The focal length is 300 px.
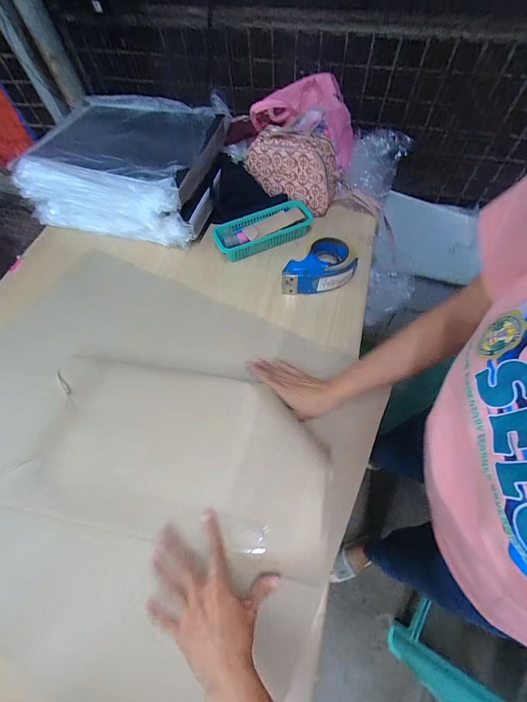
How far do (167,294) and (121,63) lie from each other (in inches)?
27.88

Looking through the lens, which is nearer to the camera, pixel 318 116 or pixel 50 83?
pixel 318 116

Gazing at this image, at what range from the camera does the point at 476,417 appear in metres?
0.234

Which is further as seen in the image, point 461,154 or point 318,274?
point 461,154

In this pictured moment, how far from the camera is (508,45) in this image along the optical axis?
652mm

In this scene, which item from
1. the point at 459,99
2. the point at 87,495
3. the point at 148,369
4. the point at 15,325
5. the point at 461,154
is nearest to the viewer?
the point at 87,495

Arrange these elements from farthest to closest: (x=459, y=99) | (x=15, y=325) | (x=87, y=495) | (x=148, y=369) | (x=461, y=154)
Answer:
(x=461, y=154) > (x=459, y=99) > (x=15, y=325) > (x=148, y=369) > (x=87, y=495)

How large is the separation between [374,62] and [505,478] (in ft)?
3.157

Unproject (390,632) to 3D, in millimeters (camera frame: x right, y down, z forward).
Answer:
(457, 1014, 1084)

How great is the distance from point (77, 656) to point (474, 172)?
1347mm

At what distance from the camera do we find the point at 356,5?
65.9 cm

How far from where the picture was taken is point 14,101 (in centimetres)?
95.3

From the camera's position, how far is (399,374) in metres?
0.460

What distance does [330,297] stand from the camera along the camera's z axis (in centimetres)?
72.9

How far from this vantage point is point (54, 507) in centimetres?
44.2

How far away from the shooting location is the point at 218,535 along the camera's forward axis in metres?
0.401

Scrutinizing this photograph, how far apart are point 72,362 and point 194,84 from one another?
810 millimetres

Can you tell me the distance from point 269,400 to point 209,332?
0.208 meters

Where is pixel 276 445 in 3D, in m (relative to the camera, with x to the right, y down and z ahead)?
(0.020, 0.148, 0.475)

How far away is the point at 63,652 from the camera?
40.9 centimetres

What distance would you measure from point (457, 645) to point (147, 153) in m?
1.668

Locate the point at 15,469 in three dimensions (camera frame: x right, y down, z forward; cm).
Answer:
(-38.6, 18.4, 46.9)

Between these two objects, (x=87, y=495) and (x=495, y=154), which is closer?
(x=87, y=495)
